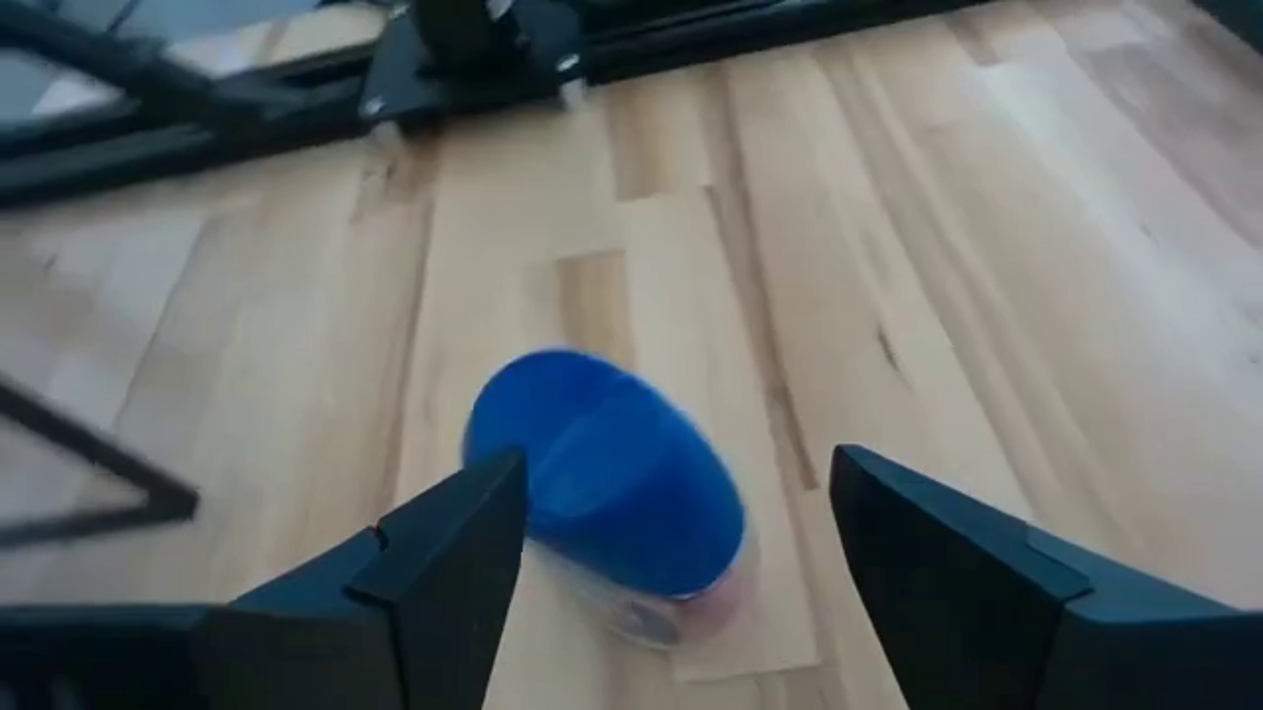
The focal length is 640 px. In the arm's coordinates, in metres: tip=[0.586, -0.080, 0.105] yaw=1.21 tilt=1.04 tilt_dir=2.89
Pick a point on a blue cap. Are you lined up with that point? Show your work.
Blue cap: at (600, 492)
Spot straight below the gripper: (702, 528)
Error right in the picture ≈ -0.018 m
Error up in the picture ≈ 0.003 m
Picture right, in the arm's axes = (cos(yaw), sin(yaw)) = (cos(1.21), sin(1.21)) = (0.353, 0.936)
Picture up, in the arm's axes = (-sin(yaw), cos(yaw)) = (-0.936, 0.353)
Move = error right * picture right + error up * picture up = -0.018 * (0.353, 0.936) + 0.003 * (-0.936, 0.353) = (-0.009, -0.016) m
New position = tip + move = (0.586, -0.080) + (-0.009, -0.016) = (0.577, -0.096) m
Length of the move = sqrt((-0.009)^2 + (-0.016)^2) = 0.018 m
Lined up (within 0.02 m)? 0.018 < 0.02, so yes
